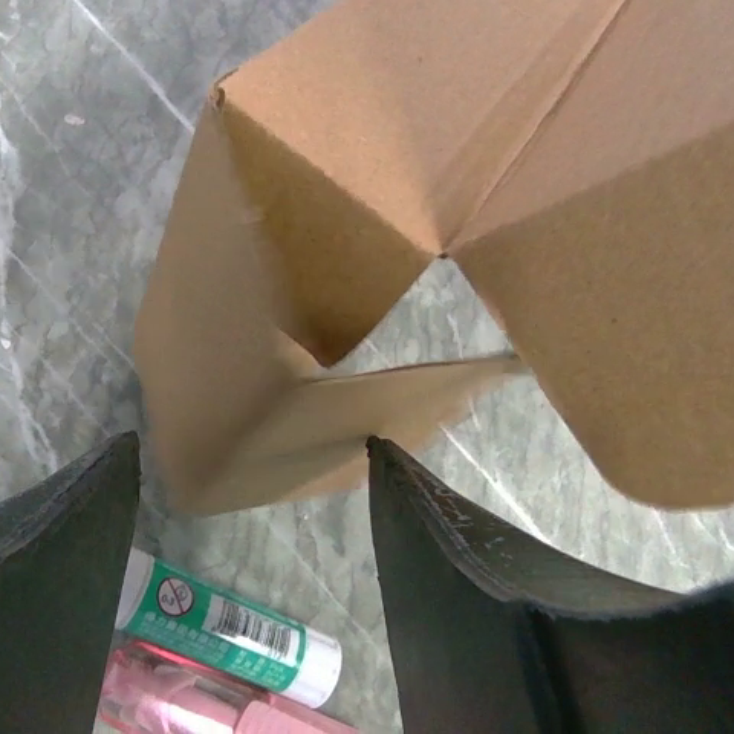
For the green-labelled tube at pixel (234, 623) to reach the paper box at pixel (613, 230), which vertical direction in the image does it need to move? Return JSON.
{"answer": "up"}
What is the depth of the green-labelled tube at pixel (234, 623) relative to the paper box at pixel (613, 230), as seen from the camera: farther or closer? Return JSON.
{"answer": "farther"}
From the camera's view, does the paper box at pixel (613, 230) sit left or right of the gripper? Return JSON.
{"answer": "right"}
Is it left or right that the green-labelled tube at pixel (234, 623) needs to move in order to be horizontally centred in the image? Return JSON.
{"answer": "right"}
